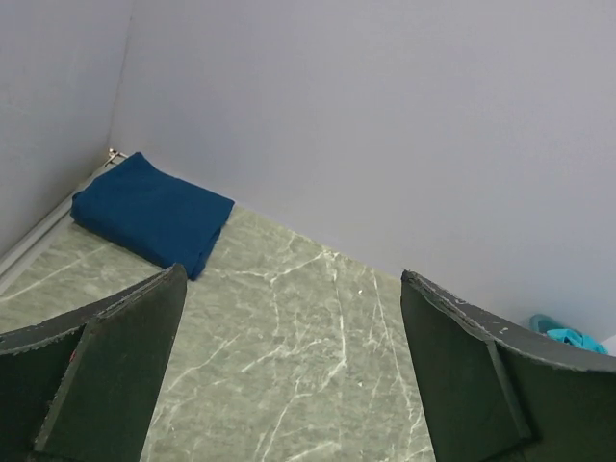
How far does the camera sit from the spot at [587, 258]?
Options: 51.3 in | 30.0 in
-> 30.0 in
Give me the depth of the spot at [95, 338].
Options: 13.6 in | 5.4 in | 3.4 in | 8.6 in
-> 3.4 in
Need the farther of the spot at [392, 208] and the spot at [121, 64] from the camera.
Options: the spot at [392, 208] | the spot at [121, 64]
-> the spot at [392, 208]
